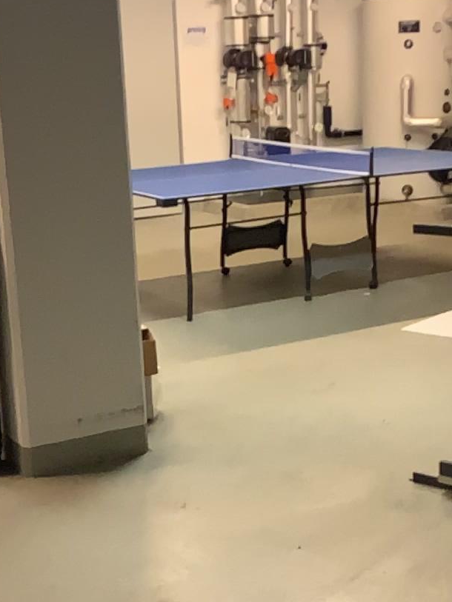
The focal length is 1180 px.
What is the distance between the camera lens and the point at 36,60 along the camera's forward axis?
413 centimetres

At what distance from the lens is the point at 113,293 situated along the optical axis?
4.43 meters

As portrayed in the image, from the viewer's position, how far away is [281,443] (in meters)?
4.53

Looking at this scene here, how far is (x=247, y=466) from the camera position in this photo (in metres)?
4.32

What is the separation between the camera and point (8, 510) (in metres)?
4.01

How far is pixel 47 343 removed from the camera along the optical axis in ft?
14.2

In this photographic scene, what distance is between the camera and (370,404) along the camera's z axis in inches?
194
